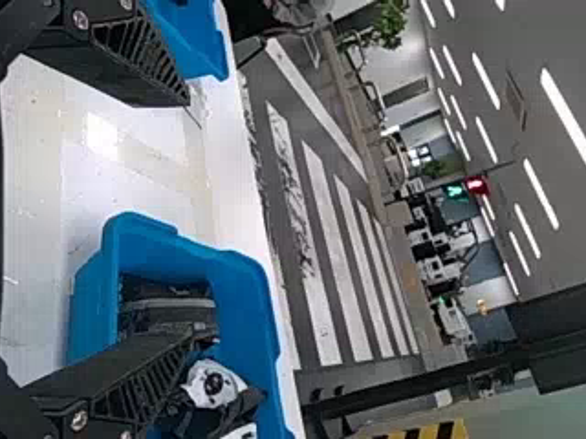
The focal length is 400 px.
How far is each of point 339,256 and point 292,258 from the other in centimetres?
113.5

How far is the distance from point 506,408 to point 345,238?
2493mm

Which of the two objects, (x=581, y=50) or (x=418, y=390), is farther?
(x=581, y=50)

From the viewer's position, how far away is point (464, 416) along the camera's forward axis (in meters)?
2.131

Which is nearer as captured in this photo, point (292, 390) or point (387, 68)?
point (292, 390)

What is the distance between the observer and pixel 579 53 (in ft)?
11.007

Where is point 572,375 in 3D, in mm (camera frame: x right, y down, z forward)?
(1049, 592, 1384)

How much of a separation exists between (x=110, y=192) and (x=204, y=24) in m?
0.397

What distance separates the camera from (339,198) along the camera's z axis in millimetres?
4690

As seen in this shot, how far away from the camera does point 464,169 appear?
837.9 cm

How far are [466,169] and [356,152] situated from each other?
290.3cm

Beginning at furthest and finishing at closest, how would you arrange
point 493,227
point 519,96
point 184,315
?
point 493,227 → point 519,96 → point 184,315

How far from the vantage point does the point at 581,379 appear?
1.379 metres

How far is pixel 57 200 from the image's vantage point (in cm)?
38.2

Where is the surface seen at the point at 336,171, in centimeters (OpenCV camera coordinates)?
(57.1, -63.5, 516.7)

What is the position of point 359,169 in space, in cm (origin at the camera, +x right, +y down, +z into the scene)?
(118.0, -88.4, 688.8)

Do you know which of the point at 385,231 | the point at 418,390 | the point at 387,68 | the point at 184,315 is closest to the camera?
the point at 184,315

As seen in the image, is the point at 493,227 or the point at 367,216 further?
the point at 493,227

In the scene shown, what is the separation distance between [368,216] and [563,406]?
4389mm

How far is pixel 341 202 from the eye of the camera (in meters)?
4.678

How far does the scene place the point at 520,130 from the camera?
5.813 meters

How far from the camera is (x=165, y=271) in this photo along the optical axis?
0.435 metres
